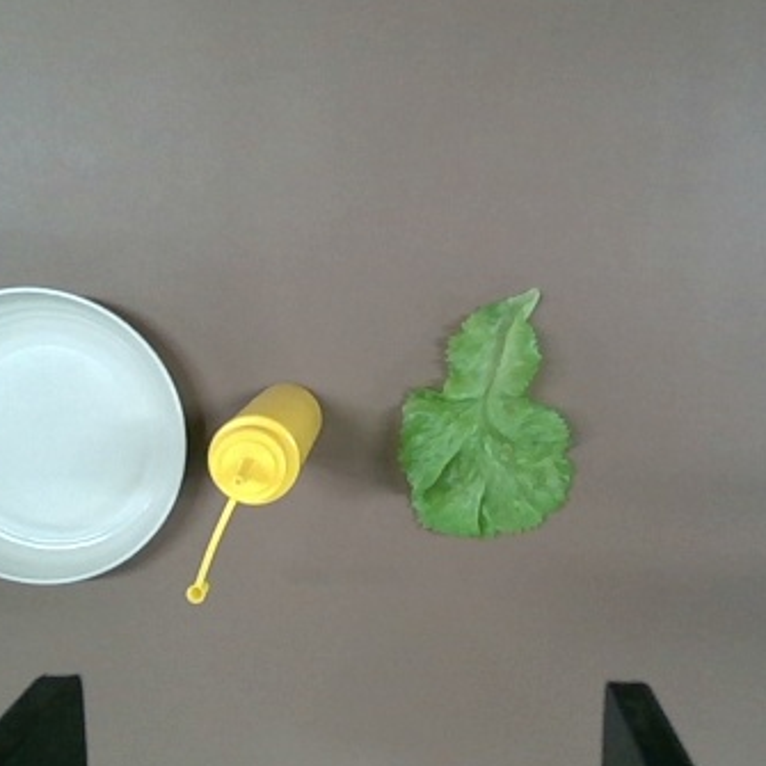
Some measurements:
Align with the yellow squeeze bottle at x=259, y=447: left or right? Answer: left
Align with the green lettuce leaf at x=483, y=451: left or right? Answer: right
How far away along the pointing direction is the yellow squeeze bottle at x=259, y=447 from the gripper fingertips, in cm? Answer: 28.7 cm
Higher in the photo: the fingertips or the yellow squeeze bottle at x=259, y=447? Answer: the yellow squeeze bottle at x=259, y=447
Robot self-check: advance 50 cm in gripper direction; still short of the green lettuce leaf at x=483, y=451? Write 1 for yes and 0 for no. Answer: 0
